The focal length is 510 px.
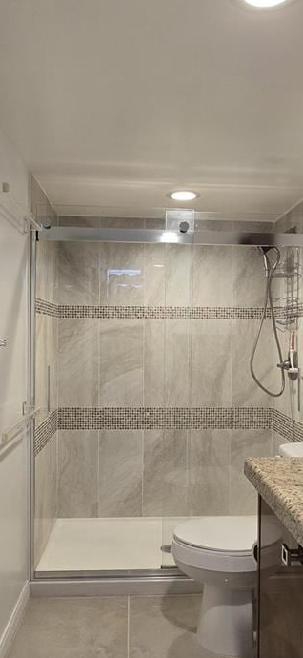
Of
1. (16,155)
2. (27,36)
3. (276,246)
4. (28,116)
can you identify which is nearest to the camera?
(27,36)

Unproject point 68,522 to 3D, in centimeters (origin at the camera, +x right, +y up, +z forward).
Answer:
(-53, -124, 323)

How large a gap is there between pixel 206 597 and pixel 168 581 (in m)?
0.50

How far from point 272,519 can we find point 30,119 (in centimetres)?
171

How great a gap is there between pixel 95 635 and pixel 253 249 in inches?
82.4

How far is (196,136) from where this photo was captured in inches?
85.6

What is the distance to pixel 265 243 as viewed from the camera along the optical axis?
2.77 metres

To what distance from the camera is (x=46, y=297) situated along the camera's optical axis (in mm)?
2951

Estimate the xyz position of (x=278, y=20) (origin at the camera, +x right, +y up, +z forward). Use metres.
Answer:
(0.33, 0.79, 1.32)

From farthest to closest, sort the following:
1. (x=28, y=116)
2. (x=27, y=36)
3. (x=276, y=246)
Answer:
(x=276, y=246), (x=28, y=116), (x=27, y=36)

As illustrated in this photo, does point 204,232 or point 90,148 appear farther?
point 204,232

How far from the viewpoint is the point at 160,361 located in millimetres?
2987

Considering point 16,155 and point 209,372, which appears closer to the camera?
point 16,155

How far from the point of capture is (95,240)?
2.77 meters

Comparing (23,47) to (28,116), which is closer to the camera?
(23,47)

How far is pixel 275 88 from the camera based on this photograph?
1716 mm

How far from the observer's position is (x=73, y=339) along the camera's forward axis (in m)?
3.25

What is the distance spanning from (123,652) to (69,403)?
1479 mm

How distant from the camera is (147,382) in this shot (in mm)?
3036

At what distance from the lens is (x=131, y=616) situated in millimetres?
2439

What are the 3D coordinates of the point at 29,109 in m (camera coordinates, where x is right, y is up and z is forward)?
(-0.45, 0.81, 1.91)

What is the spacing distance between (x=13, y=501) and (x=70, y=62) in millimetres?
1801

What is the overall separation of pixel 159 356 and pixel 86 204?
0.98m
